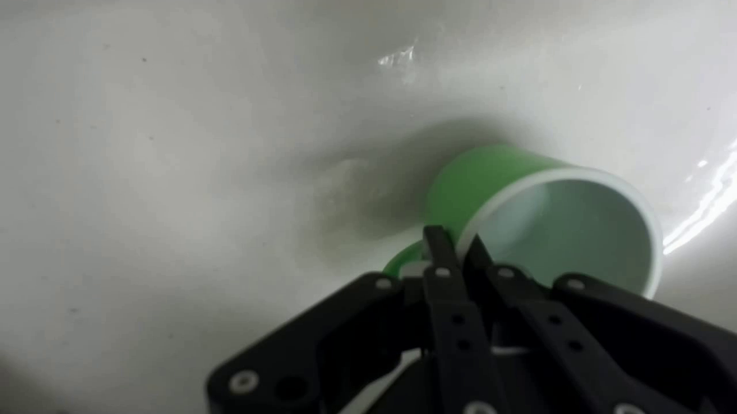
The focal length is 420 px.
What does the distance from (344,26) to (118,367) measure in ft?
0.550

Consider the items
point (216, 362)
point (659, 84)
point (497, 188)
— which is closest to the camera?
point (497, 188)

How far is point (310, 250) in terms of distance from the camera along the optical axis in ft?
0.729

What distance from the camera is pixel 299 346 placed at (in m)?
0.094

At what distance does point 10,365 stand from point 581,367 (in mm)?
168

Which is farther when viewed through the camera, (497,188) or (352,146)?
(352,146)

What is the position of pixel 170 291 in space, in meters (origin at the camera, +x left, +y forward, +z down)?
(0.092, 0.194, 0.039)

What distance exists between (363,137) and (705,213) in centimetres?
19.6

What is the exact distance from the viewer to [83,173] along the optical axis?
0.175 m

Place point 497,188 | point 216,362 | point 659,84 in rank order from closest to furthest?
point 497,188, point 216,362, point 659,84

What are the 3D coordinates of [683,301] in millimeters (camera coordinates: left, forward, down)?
(-170, 231, 51)

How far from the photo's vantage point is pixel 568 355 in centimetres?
8.5

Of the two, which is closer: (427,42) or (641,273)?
(641,273)

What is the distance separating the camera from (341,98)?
0.200 metres

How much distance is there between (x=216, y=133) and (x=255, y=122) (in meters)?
0.019

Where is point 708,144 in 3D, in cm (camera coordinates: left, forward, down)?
(-17.8, 22.4, -3.4)

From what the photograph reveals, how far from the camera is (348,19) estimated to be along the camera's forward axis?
190mm

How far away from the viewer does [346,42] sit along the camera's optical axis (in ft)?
0.633

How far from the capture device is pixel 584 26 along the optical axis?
0.201 m

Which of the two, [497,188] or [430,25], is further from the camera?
[430,25]

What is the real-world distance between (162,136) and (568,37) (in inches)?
7.69

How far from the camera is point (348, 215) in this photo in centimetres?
22.1

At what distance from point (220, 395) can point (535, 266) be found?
0.626 feet
